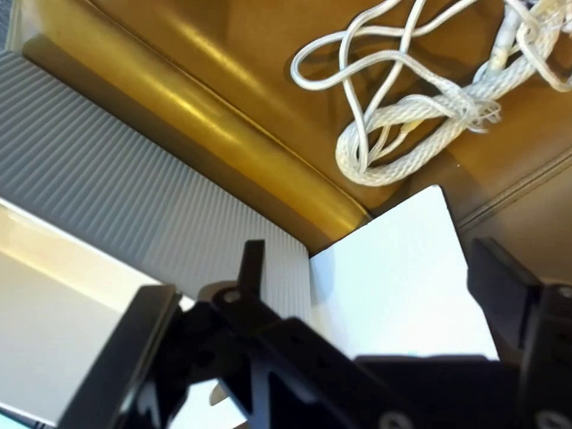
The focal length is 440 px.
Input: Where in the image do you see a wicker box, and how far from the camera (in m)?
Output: No wicker box in view, so I can't say.
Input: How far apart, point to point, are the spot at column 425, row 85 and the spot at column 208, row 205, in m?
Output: Around 0.224 meters
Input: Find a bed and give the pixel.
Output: I can't find the bed in this picture.
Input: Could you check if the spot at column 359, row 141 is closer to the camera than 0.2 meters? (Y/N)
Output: N
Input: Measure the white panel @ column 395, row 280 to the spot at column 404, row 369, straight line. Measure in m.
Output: Around 0.312 meters
